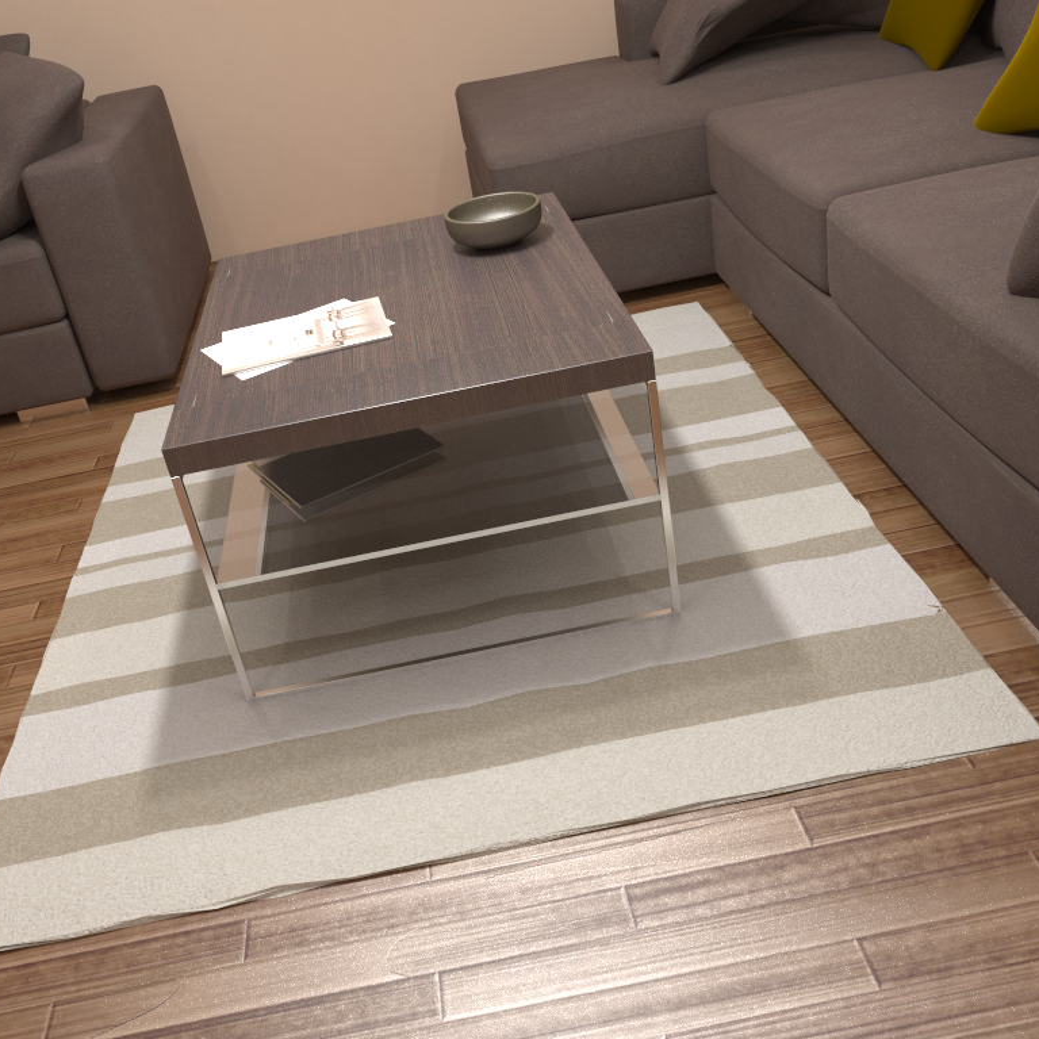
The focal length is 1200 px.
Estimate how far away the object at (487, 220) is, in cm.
271.0
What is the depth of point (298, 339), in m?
2.410
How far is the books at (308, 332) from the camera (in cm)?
240.3
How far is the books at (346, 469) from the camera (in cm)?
252.5
